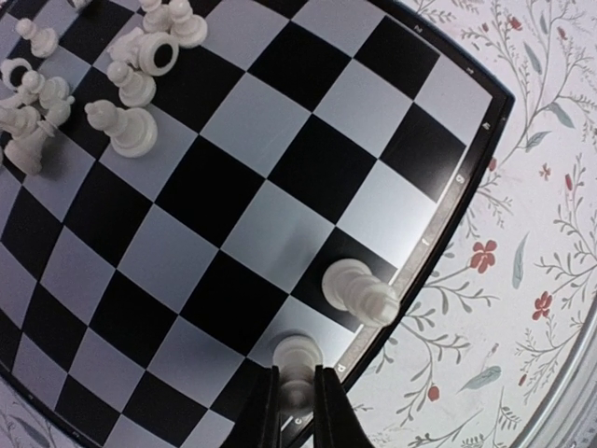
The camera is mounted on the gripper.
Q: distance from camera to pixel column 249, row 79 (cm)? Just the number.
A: 11.7
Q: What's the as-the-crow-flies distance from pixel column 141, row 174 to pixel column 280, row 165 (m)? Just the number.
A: 0.055
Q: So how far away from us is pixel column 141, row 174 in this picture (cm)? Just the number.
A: 11.4
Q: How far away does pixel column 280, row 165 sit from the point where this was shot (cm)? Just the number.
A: 11.8
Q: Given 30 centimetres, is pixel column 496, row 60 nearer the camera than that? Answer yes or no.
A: Yes
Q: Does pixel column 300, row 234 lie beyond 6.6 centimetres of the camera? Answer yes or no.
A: Yes
